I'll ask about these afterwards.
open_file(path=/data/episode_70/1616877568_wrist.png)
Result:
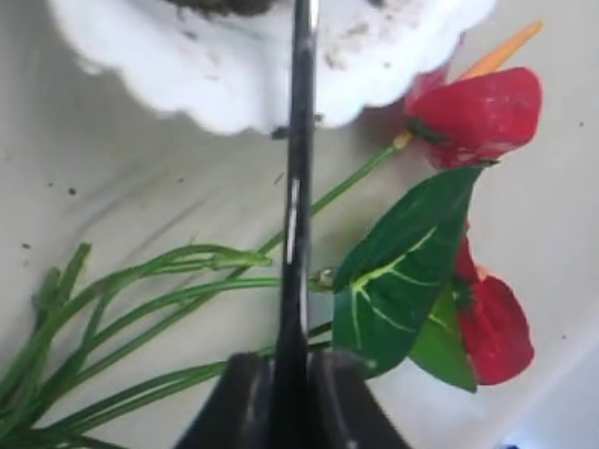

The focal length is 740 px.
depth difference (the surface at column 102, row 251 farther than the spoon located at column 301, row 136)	0.119 m.
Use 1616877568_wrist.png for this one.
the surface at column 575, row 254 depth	0.522 m.
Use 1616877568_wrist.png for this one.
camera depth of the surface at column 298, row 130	0.110 m.
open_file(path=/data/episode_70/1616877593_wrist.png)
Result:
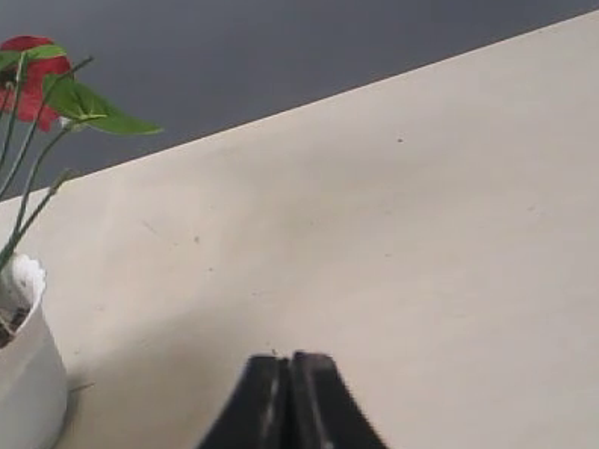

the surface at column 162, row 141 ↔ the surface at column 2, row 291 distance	0.611 m.
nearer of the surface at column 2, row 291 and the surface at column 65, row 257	The surface at column 2, row 291.
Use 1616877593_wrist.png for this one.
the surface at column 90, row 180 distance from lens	0.672 m.
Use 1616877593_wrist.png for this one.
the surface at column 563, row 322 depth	0.372 m.
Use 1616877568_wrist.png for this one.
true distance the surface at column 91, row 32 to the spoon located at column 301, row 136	0.033 m.
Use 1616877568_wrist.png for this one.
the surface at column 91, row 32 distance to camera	0.097 m.
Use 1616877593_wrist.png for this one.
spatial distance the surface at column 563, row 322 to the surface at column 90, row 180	0.447 m.
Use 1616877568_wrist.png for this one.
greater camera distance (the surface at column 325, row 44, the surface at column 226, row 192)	The surface at column 226, row 192.
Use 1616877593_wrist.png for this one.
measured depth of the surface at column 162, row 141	1.008 m.
